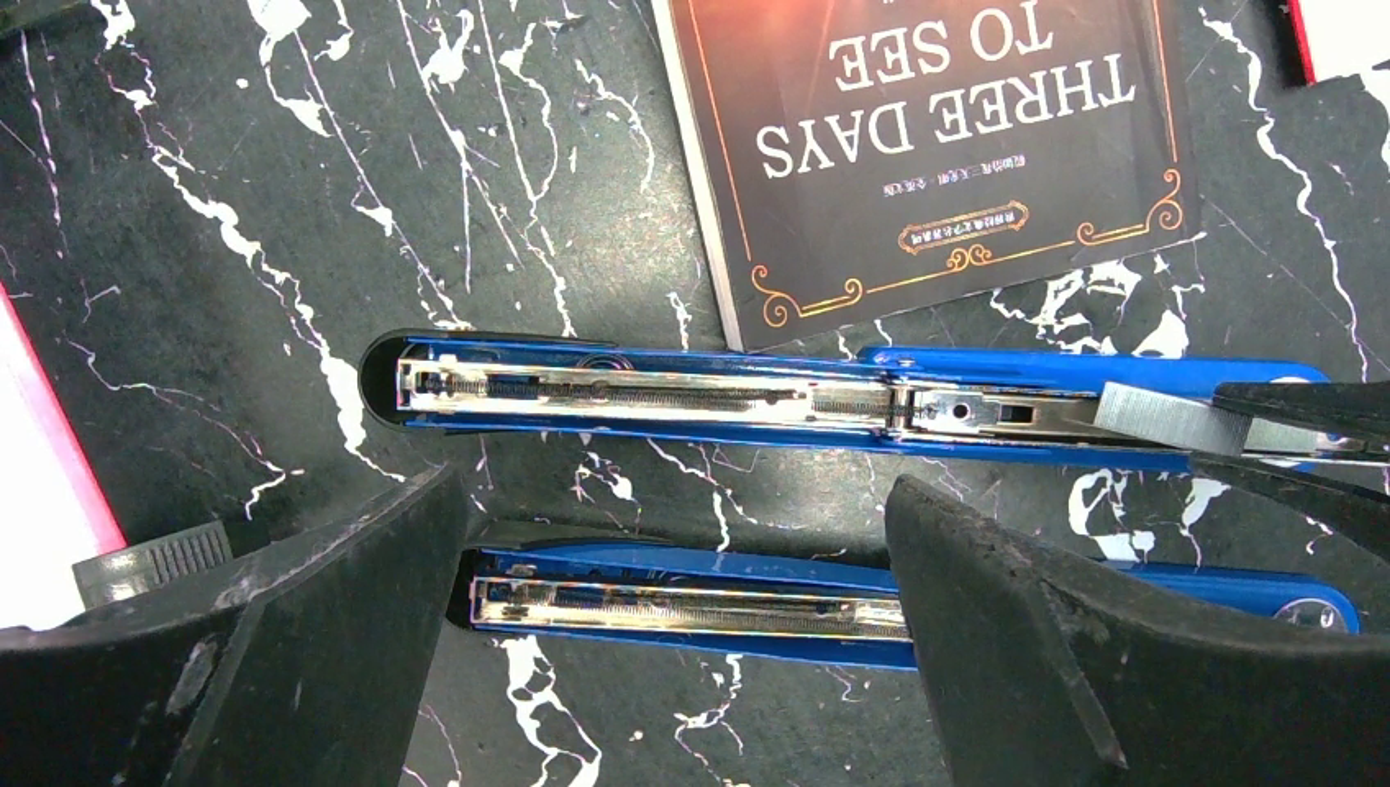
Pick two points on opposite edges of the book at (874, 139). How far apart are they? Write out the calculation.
Actual span ~ 14.4 cm
Edge pixels: (691, 178), (1182, 75)
Span in pixels = sqrt((1182 - 691)**2 + (178 - 75)**2) = 502 px
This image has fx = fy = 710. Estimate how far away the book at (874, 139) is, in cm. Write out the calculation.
Distance from the camera = focal length * actual span / span in pixels = 710 * 14.4 / 502 = 20.4 cm
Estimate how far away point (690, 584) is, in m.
0.198
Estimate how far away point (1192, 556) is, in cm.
22.9
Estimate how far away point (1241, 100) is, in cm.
21.0
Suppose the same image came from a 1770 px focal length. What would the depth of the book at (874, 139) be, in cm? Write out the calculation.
Distance from the camera = focal length * actual span / span in pixels = 1770 * 14.4 / 502 = 50.8 cm
